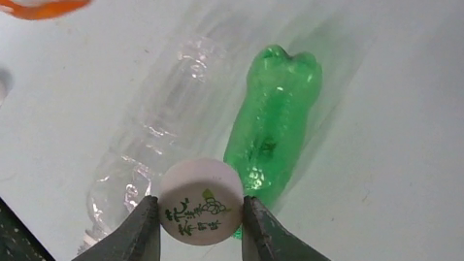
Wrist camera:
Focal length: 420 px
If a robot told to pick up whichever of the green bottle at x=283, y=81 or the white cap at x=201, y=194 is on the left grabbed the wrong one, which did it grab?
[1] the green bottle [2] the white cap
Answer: 1
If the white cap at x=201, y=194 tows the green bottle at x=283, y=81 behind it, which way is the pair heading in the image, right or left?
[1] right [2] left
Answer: 2
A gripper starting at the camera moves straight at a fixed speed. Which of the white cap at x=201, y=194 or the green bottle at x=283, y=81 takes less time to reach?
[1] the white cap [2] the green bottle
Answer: 1
